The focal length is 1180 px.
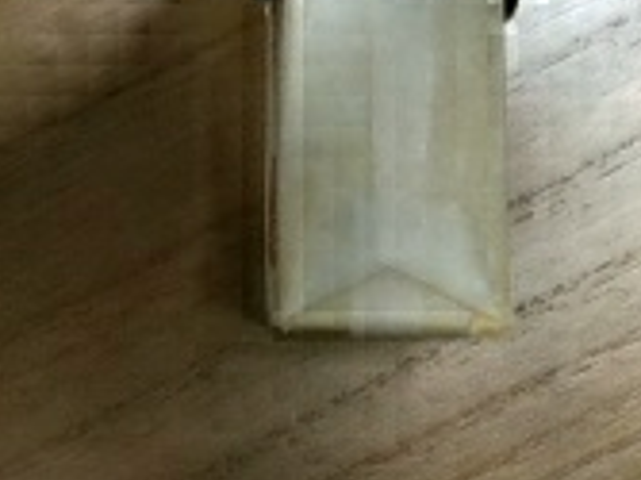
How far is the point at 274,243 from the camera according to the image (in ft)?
0.549

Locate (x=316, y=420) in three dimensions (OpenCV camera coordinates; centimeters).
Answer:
(-0.1, 3.0, 19.8)

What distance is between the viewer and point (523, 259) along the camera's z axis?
0.664 ft

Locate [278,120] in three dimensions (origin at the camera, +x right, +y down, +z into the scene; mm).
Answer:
(-6, -17, 165)

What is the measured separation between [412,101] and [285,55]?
0.061 feet

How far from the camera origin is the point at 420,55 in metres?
0.165

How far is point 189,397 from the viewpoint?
7.72 inches

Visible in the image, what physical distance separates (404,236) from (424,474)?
0.050 meters

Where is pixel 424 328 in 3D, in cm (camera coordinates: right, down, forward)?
(1.4, 1.2, 16.9)

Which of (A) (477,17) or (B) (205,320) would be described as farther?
(B) (205,320)

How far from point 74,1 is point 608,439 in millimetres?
114

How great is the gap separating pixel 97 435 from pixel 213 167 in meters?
0.049

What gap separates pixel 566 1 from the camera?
0.676ft

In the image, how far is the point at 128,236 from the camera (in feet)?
0.646

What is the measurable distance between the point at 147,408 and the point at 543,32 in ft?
0.300

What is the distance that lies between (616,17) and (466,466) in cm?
7.9

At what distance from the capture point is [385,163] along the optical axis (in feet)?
0.544

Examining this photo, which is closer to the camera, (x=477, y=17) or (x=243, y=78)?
(x=477, y=17)

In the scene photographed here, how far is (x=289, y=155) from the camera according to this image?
0.540ft

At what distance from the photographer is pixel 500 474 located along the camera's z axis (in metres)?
0.199
